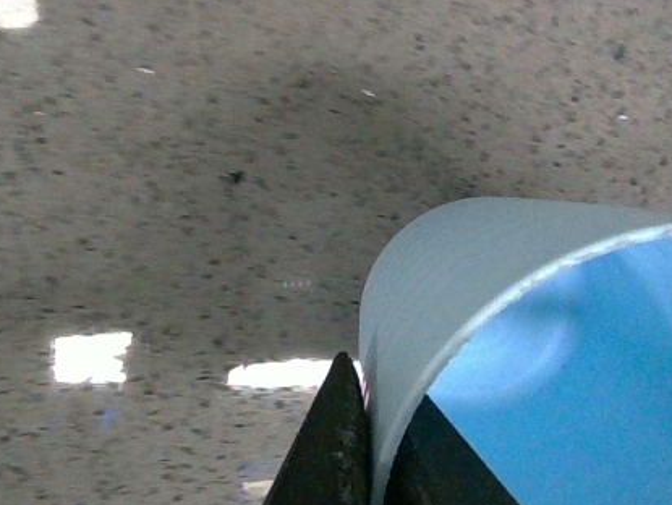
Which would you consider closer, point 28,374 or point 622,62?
point 28,374

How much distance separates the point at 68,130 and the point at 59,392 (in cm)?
7.0

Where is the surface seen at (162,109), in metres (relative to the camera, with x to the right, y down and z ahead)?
(-0.046, -0.038, 0.169)

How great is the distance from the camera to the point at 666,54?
0.670 ft

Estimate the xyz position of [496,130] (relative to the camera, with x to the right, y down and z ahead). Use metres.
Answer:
(0.047, -0.036, 0.193)

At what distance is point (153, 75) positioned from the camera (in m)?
0.17

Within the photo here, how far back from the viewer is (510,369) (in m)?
0.17

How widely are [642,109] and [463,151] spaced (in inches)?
2.36

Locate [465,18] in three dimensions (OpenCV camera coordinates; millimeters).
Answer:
(37, -67, 188)

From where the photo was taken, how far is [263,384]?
182mm

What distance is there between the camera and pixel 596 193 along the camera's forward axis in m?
0.20

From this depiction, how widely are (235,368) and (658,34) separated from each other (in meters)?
0.16

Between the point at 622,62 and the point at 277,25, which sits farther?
the point at 622,62

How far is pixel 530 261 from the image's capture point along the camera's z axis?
0.250 feet

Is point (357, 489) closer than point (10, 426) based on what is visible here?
Yes

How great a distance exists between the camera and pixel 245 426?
0.18m

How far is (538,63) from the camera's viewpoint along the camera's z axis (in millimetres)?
195

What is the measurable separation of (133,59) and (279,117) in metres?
0.04

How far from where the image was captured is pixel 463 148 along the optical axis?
0.626ft

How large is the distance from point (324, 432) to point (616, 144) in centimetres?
16.1

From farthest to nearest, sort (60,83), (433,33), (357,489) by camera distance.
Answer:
(433,33), (60,83), (357,489)

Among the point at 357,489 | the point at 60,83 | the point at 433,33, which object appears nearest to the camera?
the point at 357,489

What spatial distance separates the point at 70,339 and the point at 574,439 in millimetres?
128
